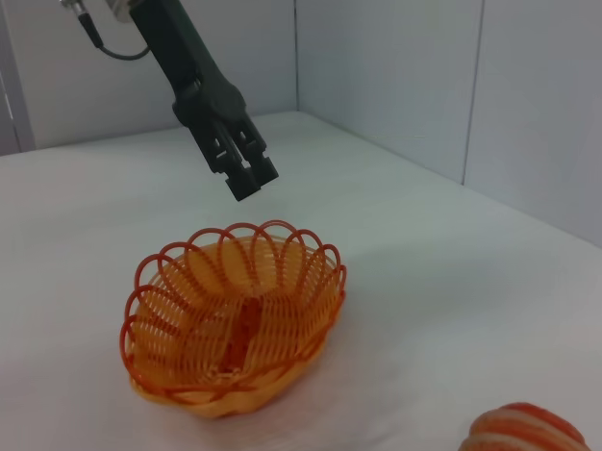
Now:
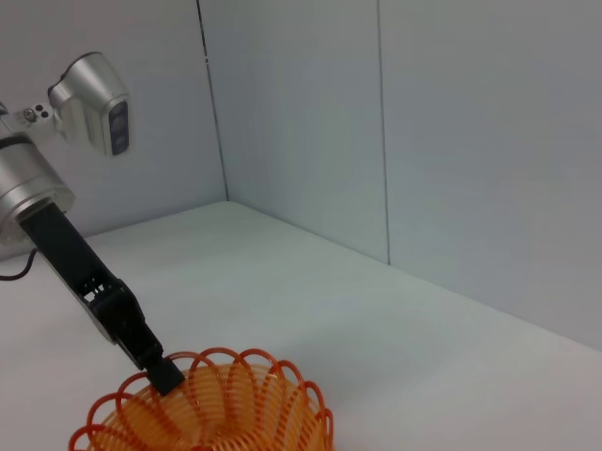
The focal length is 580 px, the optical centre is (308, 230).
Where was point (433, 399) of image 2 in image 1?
[502, 308]
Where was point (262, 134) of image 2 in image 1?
[342, 40]
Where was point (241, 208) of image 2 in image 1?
[311, 119]
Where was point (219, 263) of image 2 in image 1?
[289, 167]
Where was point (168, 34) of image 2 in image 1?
out of view
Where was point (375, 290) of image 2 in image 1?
[446, 206]
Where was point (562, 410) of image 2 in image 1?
out of view
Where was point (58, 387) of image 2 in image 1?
[136, 257]
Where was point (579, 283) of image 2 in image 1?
out of view
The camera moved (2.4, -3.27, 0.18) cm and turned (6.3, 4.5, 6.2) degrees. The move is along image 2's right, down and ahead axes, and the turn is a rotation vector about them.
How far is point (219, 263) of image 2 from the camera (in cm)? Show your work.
Same point in image 1: (289, 167)
Lens distortion: small
Without the rotation = (289, 167) rotated by (-6.3, -4.5, -6.2) degrees = (240, 236)
Disparity in y = 236 - 263 = -27 px
Pixels from centre = 236 - 230 = 6 px
Depth = (focal length × move down - pixels from centre × move ahead) / disparity = (580 × (-3.27) - 6 × 0.18) / (-27) = (-1896.6 - 1.08) / (-27) = -1897.68 / (-27) = 70.3 cm
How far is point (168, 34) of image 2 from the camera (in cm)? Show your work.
Same point in image 1: out of view, so can't triangulate
Estimated depth ≈ 82.3 cm
